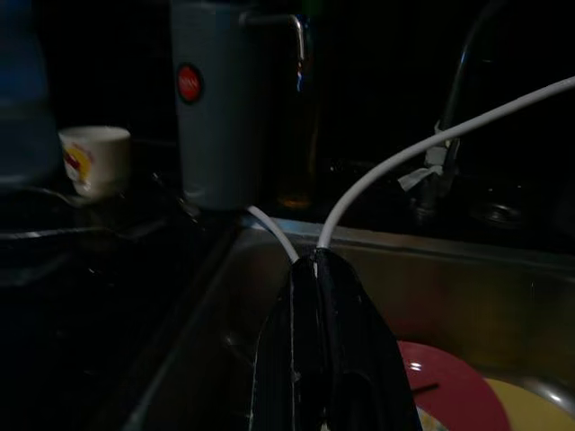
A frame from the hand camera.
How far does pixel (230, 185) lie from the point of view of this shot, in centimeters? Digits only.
47
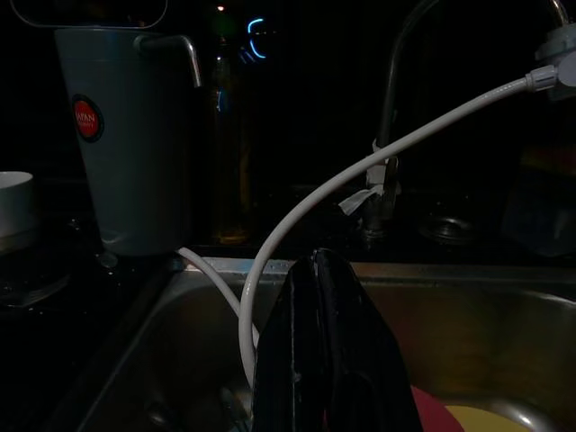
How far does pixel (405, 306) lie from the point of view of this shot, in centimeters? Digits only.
44
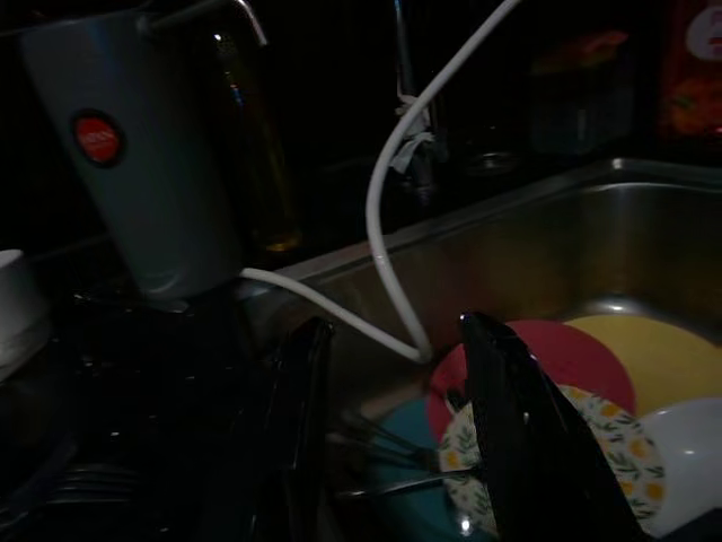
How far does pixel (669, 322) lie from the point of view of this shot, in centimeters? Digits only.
56
